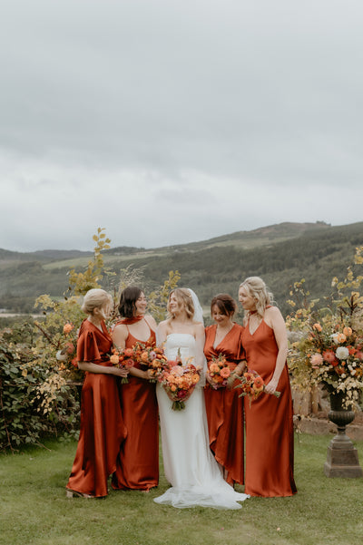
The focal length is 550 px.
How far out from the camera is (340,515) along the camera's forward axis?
5.62 m

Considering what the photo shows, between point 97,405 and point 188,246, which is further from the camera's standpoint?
point 188,246

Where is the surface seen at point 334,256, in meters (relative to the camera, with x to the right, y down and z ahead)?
(11.81, -1.26, 42.25)

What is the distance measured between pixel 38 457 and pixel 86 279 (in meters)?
2.94

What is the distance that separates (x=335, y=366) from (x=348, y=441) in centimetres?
109

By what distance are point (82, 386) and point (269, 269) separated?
37003 mm

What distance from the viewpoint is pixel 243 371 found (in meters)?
6.40

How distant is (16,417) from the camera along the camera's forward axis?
803 cm

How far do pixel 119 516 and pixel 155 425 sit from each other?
1.24m

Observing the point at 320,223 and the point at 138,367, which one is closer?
the point at 138,367

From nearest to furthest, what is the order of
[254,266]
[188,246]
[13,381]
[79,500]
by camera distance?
[79,500]
[13,381]
[254,266]
[188,246]

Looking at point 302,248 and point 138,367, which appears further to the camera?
point 302,248

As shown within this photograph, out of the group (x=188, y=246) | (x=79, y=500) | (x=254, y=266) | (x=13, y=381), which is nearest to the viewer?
(x=79, y=500)

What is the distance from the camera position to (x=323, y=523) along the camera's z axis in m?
5.36

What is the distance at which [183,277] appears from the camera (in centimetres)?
4269

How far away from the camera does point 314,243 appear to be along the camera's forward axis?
4638cm

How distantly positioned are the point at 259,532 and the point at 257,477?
1.10 m

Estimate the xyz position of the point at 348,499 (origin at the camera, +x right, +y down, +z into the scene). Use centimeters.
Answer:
(186, 253, 611)

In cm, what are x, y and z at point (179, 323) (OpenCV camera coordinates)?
(-3, 62, 664)

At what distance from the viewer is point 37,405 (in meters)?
8.39

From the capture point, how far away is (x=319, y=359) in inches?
259

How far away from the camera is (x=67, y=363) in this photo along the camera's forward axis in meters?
6.54

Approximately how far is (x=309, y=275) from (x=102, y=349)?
33.8 meters
